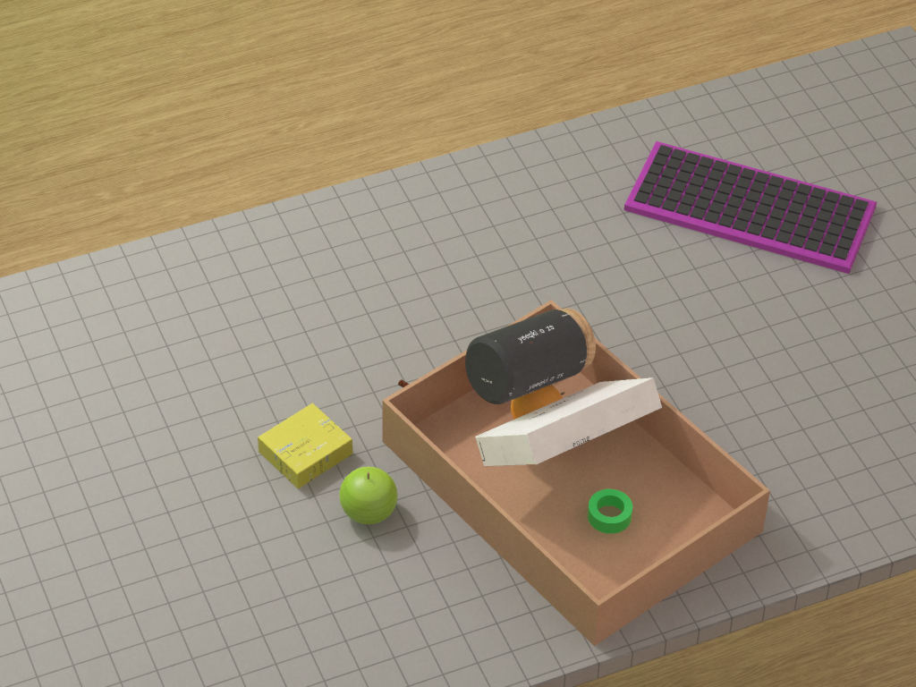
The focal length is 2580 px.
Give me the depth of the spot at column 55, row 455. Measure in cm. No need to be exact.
304 centimetres
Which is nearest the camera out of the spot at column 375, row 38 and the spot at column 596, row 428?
the spot at column 596, row 428
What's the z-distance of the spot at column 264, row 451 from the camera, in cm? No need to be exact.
303 centimetres
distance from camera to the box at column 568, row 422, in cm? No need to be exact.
291 centimetres
